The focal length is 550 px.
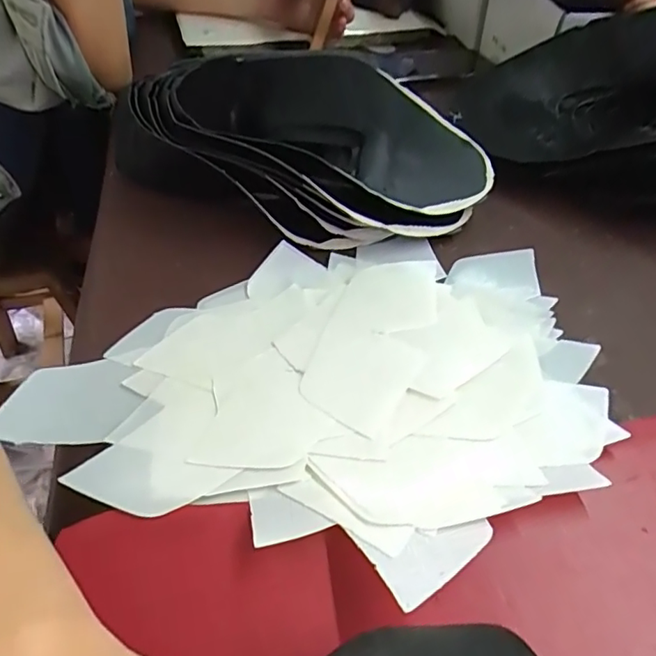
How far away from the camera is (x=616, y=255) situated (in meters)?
0.401

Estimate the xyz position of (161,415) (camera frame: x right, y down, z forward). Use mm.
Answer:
(-84, 44, 277)

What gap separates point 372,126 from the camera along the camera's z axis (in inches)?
17.47

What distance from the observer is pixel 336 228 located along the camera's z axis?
38.6 centimetres

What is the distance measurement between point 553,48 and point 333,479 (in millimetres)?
412

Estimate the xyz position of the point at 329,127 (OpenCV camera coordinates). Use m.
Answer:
(0.001, -0.162, 0.442)

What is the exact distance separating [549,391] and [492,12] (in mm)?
485

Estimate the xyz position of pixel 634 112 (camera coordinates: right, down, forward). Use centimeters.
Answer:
(25.4, -17.9, 45.3)

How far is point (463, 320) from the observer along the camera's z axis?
0.314 meters

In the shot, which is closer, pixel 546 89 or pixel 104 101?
pixel 546 89

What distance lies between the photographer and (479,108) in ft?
1.530

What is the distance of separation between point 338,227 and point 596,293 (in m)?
0.182

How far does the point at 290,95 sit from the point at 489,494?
13.37 inches

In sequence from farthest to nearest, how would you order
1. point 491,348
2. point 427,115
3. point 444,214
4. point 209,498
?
point 427,115 → point 444,214 → point 491,348 → point 209,498

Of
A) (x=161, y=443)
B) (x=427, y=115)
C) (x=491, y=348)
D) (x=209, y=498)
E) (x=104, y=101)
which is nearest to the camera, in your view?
(x=209, y=498)

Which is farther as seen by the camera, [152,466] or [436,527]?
[152,466]

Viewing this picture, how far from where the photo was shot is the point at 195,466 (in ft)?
0.810

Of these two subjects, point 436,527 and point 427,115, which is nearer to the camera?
point 436,527

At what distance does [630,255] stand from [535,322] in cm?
15.0

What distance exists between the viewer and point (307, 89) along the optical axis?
431 millimetres

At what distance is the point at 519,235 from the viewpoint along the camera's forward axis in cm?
38.9

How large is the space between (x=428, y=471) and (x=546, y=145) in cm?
35.7

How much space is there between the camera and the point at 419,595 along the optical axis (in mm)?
184
